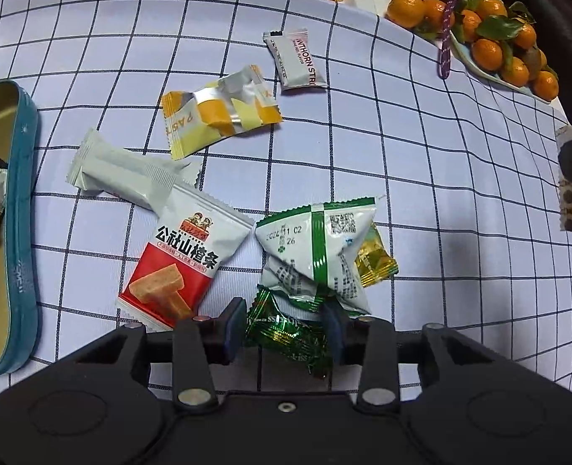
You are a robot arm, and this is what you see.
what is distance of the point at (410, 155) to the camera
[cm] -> Looks like 22.1 cm.
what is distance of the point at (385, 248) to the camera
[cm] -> Looks like 19.6 cm.
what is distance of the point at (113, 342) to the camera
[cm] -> Looks like 8.0 cm.
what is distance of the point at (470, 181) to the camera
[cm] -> Looks like 22.2 cm.
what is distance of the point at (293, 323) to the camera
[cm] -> Looks like 14.7 cm.
